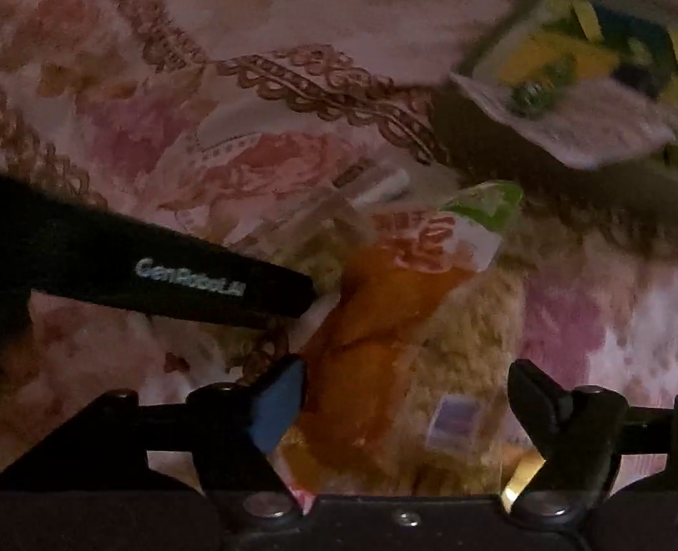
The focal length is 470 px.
### How far are the orange pack near <395, 324> and the spot at pixel <430, 374> from each other?
The real-world distance between the orange pack near <395, 324> and the spot at pixel <430, 374> is approximately 18 millimetres.

### From the camera, how far is the spot at pixel <314, 457>?
The camera depth at the spot at pixel <314, 457> is 130 millimetres.

### Depth-wise, the spot at pixel <336, 85> or the orange pack near <395, 324>: which comes first?
The spot at pixel <336, 85> and the orange pack near <395, 324> differ in depth, and the closer of them is the orange pack near <395, 324>.

